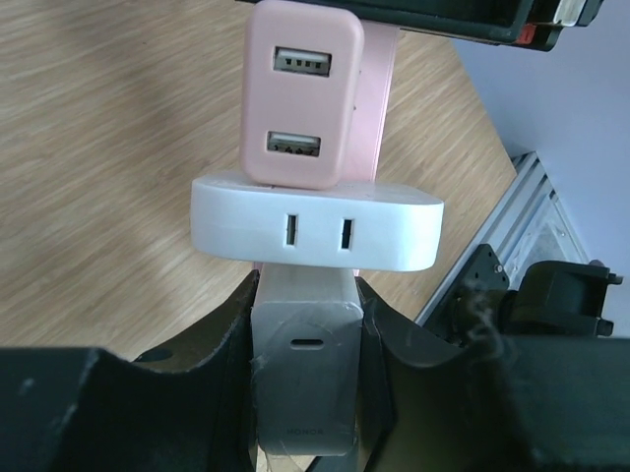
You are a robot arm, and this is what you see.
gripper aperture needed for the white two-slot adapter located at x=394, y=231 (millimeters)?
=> 18
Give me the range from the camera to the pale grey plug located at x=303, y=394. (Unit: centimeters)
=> 10.8
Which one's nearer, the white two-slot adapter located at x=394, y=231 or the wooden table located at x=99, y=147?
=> white two-slot adapter
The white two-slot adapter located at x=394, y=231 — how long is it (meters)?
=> 0.062
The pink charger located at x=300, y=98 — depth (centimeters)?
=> 9.3
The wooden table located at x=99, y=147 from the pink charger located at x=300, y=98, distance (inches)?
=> 8.7
